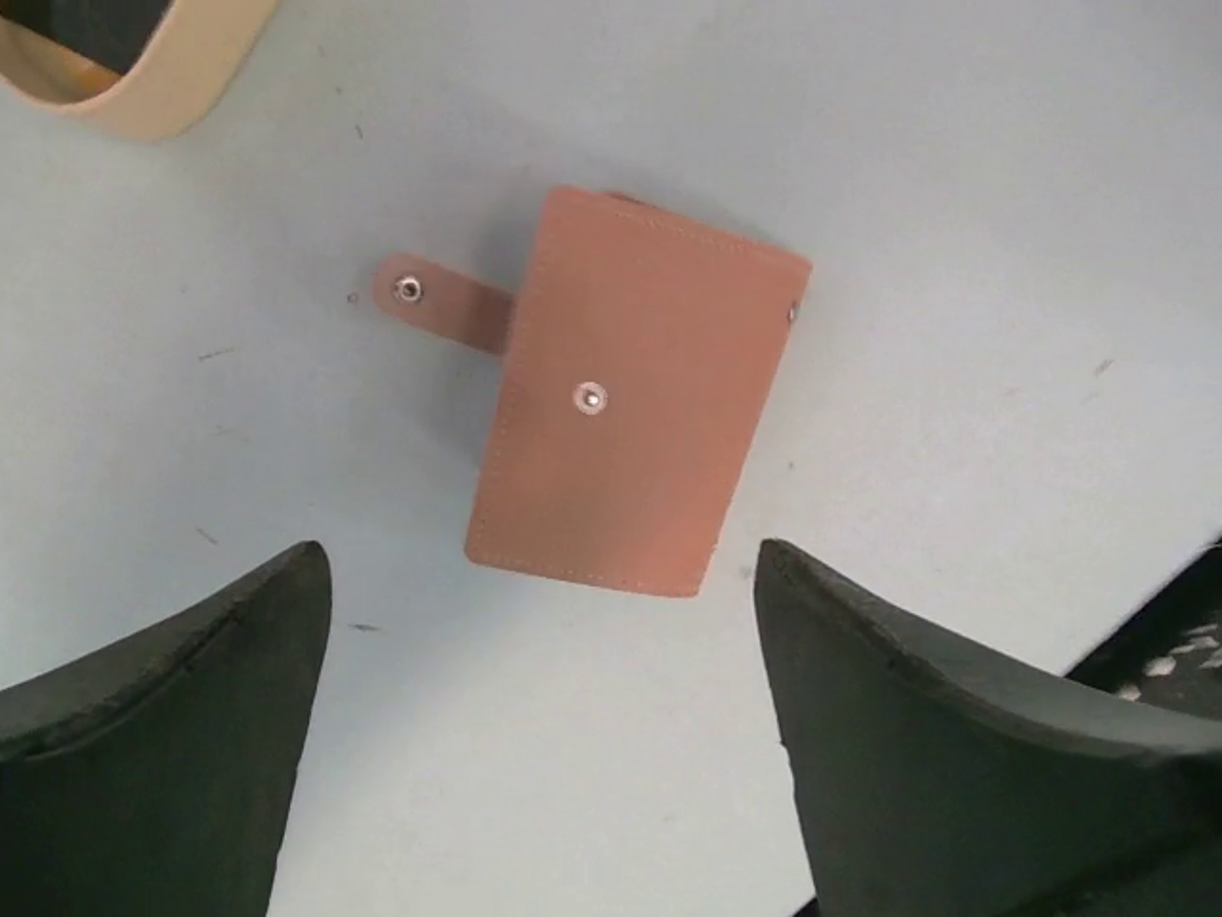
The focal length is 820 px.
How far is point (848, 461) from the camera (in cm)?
24.9
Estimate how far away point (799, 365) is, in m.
0.251
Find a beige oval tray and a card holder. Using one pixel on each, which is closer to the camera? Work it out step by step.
Beige oval tray: at (149, 104), depth ≈ 26.5 cm
Card holder: at (638, 335), depth ≈ 22.0 cm
Depths: 22.0 < 26.5
Closer to the camera: card holder
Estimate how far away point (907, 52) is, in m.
0.237
